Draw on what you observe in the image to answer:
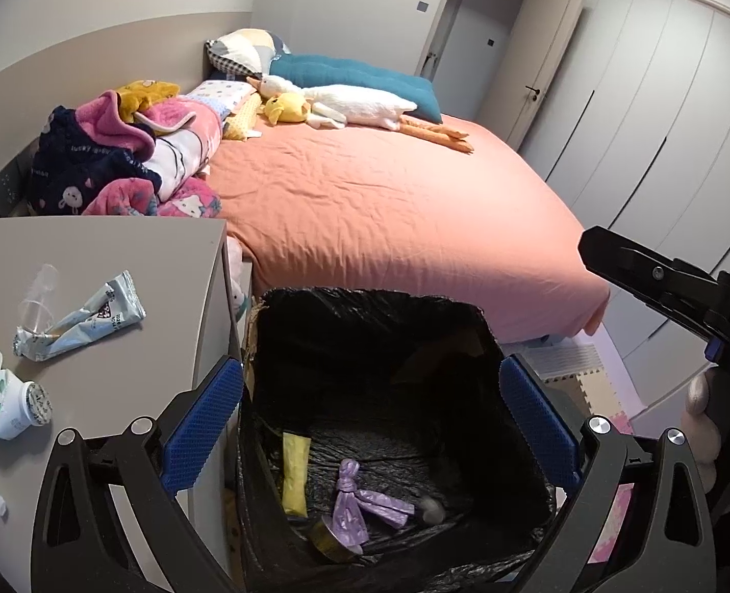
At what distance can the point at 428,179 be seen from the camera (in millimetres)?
1113

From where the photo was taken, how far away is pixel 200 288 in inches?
10.05

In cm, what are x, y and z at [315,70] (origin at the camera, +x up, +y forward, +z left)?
(121.7, 136.9, 28.1)

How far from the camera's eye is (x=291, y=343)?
0.44 meters

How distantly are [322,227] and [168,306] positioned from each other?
1.963 feet

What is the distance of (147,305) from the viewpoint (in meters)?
0.23

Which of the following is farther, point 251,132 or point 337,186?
point 251,132

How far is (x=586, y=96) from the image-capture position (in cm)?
145.8

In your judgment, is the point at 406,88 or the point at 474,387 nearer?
the point at 474,387

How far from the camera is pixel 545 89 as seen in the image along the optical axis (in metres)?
1.74

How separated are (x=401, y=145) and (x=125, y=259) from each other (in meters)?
1.26

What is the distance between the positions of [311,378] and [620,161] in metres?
2.07

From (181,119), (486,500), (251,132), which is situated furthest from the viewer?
(251,132)

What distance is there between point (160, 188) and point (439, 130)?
1339mm

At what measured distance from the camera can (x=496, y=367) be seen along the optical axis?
0.39m

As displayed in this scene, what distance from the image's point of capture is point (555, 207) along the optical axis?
1.28 meters

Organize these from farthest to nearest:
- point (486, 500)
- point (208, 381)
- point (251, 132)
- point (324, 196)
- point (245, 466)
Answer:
point (251, 132)
point (324, 196)
point (486, 500)
point (245, 466)
point (208, 381)

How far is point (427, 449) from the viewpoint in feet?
1.59

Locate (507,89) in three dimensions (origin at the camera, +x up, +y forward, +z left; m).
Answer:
(1.870, 2.196, -1.303)

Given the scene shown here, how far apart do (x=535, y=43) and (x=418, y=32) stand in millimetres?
1039

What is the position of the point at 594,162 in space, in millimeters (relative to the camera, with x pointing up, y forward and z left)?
(860, 1529, -1515)

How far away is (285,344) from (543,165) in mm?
2446

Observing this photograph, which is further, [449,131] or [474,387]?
[449,131]
